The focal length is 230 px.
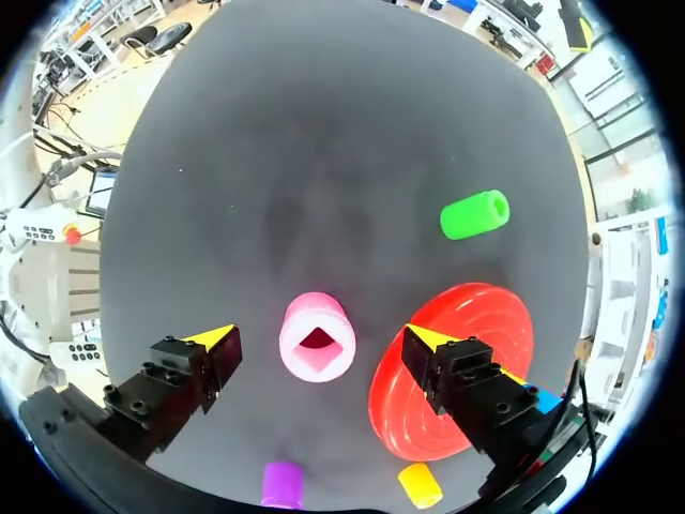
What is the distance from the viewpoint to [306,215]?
0.486ft

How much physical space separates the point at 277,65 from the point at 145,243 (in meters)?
0.196

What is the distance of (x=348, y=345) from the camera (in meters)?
0.091

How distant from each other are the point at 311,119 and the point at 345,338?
0.506ft

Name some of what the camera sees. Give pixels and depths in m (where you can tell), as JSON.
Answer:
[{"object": "orange cylinder", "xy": [421, 483]}, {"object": "purple cylinder", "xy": [284, 483]}, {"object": "pink cylinder", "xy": [317, 337], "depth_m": 0.093}]

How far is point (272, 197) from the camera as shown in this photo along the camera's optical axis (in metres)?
0.147

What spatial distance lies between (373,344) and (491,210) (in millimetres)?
116

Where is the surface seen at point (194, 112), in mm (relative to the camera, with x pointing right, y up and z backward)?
(-120, 122, -146)

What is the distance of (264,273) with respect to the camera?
0.143m

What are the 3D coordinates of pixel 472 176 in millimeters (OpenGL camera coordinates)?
(126, 65, -163)

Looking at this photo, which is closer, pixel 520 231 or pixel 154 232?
pixel 154 232

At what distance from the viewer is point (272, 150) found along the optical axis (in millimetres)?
150

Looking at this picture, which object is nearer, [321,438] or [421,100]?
[321,438]

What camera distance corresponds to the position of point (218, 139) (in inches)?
5.78

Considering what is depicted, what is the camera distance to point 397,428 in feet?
0.385

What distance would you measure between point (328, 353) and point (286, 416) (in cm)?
9.6

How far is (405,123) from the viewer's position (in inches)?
6.34
